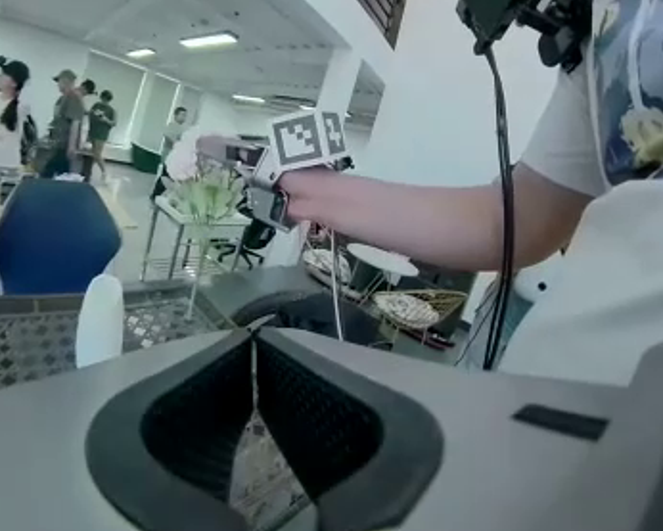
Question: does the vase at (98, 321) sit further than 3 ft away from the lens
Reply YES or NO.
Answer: NO.

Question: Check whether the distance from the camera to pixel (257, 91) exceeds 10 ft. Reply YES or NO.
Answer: YES.

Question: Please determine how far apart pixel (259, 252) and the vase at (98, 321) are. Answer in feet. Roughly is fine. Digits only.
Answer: 11

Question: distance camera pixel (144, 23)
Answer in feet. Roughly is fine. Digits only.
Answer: 9

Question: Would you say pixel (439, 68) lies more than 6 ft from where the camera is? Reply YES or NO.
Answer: YES.

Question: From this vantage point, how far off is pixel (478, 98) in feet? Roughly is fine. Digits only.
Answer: 9

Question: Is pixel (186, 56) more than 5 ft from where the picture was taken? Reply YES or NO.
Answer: YES.

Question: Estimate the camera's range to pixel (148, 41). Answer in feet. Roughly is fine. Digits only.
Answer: 10

